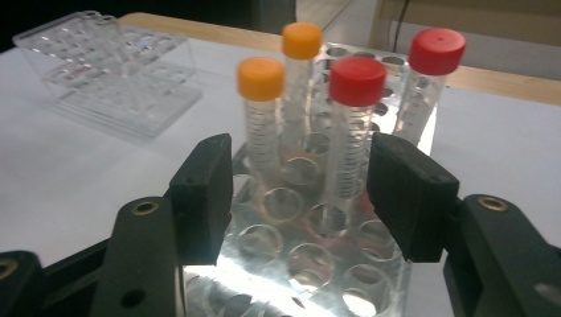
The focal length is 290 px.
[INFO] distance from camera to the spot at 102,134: 294 millimeters
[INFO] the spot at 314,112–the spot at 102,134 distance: 230 millimeters
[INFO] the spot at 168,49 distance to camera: 269 millimeters
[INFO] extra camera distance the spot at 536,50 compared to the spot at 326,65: 1590 millimeters
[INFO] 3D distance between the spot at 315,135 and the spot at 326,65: 88 millimeters
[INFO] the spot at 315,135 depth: 173 millimeters
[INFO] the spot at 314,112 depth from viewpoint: 190 millimeters
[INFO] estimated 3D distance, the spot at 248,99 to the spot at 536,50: 2459 millimeters
